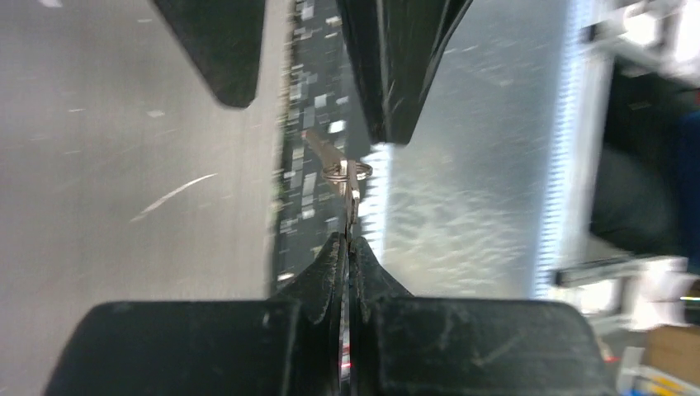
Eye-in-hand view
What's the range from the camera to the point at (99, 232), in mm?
It's 309 millimetres away.
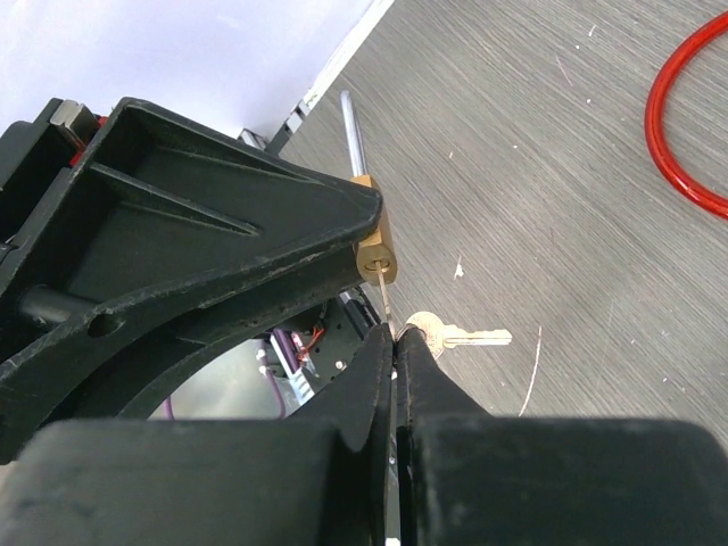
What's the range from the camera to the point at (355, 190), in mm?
It's 148 millimetres away.
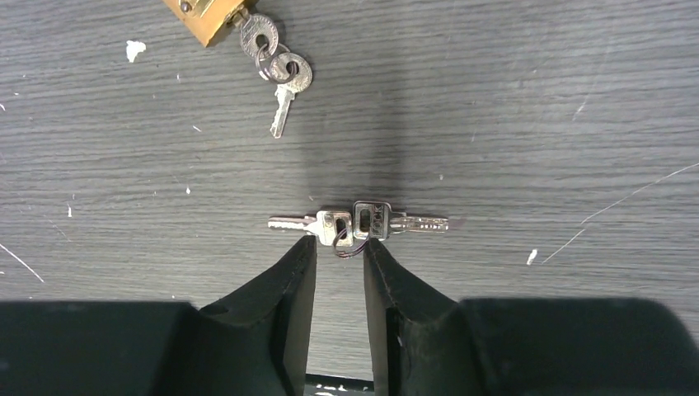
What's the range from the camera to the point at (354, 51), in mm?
It's 126 millimetres away.
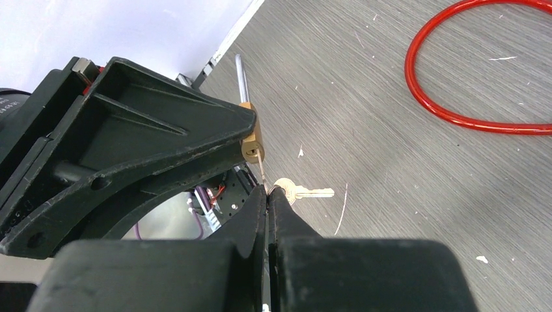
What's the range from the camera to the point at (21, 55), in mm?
It's 527 millimetres away.
